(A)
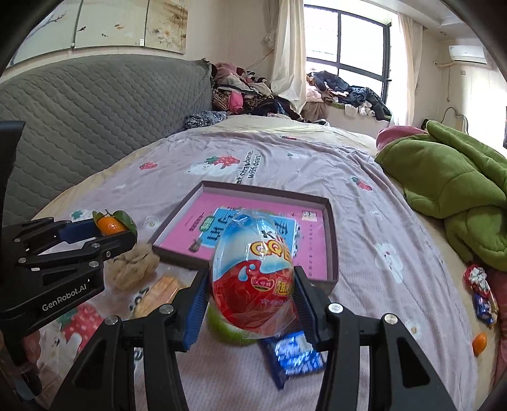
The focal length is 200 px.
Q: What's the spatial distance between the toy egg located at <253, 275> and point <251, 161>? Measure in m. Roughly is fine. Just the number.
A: 0.57
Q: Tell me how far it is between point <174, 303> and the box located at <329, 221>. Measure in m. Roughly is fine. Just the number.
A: 0.34
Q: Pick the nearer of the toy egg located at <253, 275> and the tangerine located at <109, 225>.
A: toy egg
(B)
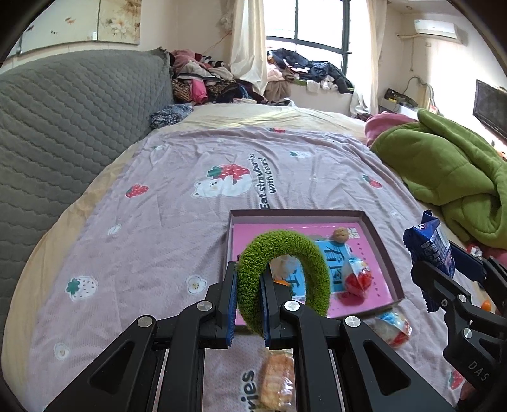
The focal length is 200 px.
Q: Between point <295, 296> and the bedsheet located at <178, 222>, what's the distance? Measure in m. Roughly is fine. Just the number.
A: 0.27
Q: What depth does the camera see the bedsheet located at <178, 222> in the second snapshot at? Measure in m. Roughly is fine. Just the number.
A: 0.39
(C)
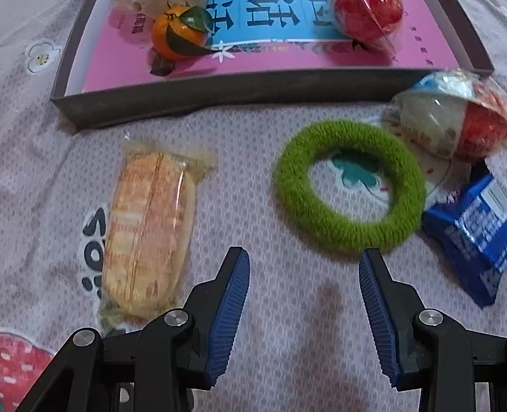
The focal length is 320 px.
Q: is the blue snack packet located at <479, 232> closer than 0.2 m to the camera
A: Yes.
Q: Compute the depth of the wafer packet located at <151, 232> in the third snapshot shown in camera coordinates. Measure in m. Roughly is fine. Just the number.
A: 0.15
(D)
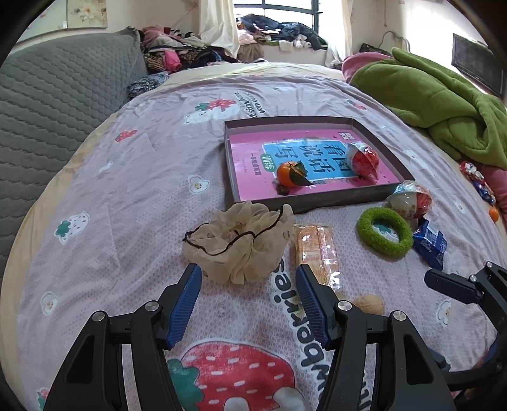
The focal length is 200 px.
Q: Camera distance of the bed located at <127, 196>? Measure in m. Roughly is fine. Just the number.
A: 0.26
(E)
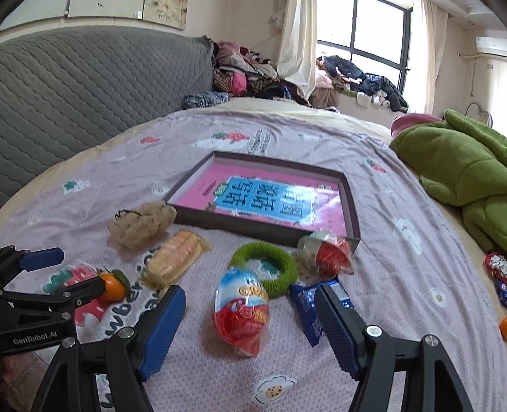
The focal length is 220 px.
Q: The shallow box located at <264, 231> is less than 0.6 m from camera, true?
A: Yes.
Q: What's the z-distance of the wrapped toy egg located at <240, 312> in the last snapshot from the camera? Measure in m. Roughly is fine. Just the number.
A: 0.15
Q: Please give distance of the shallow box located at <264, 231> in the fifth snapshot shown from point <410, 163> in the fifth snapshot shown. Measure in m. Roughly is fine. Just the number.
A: 0.69
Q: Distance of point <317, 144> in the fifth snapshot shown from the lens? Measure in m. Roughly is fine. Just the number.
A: 0.65
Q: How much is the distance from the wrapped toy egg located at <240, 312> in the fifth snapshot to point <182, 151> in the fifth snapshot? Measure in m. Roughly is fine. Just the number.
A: 0.49
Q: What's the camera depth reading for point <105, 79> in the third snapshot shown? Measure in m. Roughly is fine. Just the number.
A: 0.20
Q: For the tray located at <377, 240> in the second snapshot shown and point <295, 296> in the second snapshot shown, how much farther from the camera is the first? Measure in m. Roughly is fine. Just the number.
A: 0.06
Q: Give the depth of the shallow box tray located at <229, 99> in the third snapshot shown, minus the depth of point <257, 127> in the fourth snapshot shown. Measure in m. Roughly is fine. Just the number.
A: -0.18
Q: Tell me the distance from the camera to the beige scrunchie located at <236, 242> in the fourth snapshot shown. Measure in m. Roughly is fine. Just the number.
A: 0.16
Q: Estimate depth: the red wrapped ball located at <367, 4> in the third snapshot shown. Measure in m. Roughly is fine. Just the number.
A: 0.16
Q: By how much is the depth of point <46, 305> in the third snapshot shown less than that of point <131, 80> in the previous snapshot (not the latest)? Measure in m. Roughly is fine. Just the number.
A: 0.70
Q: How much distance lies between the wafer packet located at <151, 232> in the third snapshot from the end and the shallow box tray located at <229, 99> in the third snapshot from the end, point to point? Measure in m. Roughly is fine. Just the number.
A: 0.09
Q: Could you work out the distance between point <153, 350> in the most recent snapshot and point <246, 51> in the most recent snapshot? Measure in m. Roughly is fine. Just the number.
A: 2.43
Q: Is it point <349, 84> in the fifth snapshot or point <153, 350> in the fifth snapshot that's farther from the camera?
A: point <349, 84> in the fifth snapshot
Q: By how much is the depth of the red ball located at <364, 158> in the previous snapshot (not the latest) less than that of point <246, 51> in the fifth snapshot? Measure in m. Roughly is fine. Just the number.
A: 1.58
